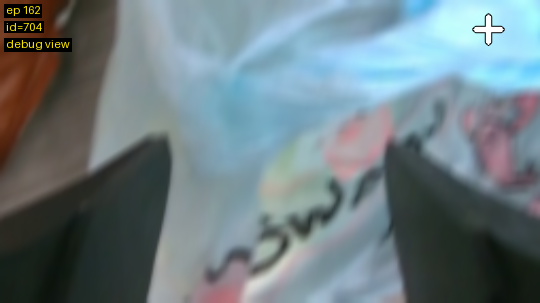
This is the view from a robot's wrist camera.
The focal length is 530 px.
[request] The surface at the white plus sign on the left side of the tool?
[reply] nope
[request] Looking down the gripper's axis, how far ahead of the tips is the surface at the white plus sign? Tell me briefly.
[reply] 4.8 centimetres from the fingertips.
